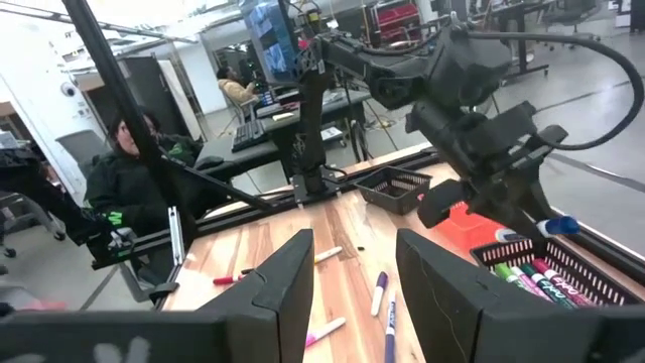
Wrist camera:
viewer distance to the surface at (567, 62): 450.6 centimetres.
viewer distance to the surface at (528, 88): 396.2 centimetres.
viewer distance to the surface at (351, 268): 59.5 centimetres.
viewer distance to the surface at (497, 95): 392.2 centimetres.
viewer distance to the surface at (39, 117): 335.9 centimetres.
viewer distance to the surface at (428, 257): 8.2 centimetres.
